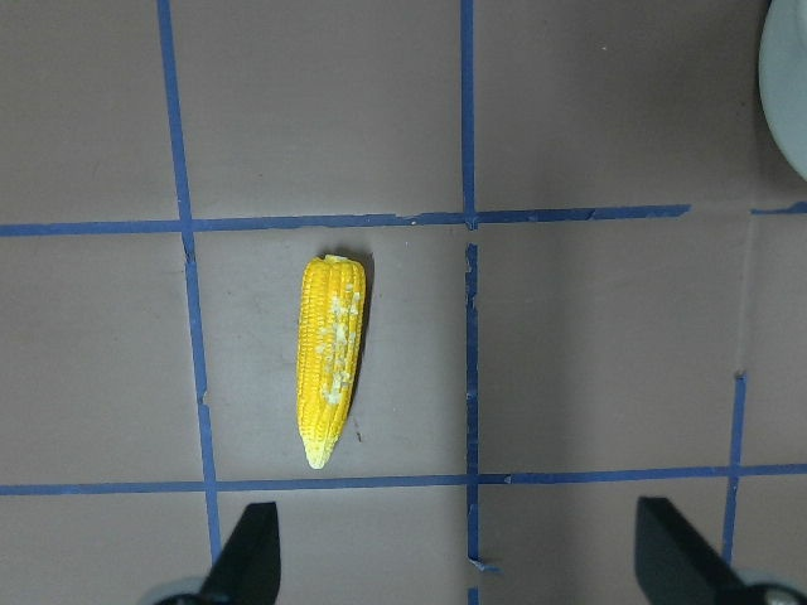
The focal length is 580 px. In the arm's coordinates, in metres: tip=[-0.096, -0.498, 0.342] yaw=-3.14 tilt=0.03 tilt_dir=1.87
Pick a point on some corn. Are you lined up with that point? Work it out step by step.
Corn: at (332, 303)
Where the gripper would land: (420, 313)
Error right in the image ~ -0.071 m
Error up in the image ~ 0.016 m
Image right, in the arm's axes = (cos(yaw), sin(yaw)) = (cos(-3.14), sin(-3.14)) = (-1.000, -0.002)
Image up, in the arm's axes = (-sin(yaw), cos(yaw)) = (0.002, -1.000)
Move = error right * image right + error up * image up = -0.071 * (-1.000, -0.002) + 0.016 * (0.002, -1.000) = (0.071, -0.016) m
Goal = tip + move = (-0.096, -0.498) + (0.071, -0.016) = (-0.025, -0.514) m
Distance to move = sqrt(0.071**2 + (-0.016)**2) = 0.073 m
Lined up (within 0.02 m)? 0.073 >= 0.02, so no
